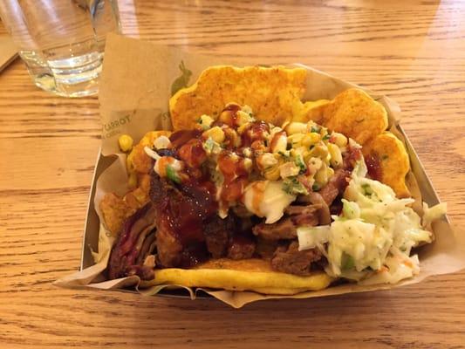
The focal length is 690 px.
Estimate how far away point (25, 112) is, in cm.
44.5
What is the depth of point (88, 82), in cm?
45.9
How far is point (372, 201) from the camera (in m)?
0.309
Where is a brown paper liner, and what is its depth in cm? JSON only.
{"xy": [149, 111], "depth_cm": 38.4}
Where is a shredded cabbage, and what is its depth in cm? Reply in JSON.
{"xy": [371, 234], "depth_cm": 29.3}
